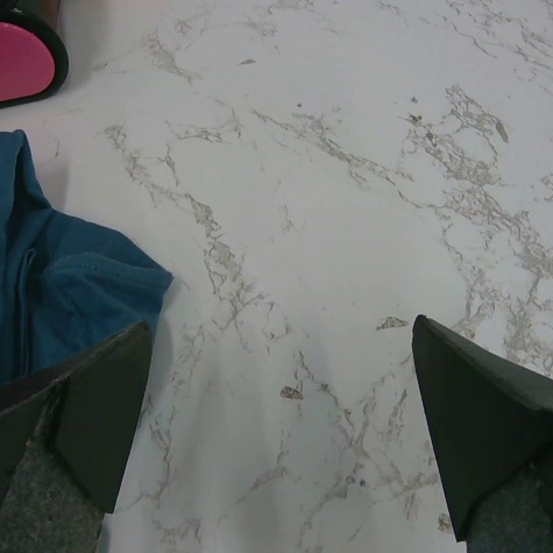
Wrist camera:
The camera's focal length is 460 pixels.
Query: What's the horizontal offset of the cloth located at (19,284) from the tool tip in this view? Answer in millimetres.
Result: 126 mm left.
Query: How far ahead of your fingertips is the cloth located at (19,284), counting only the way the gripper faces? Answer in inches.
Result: 2.1 in.
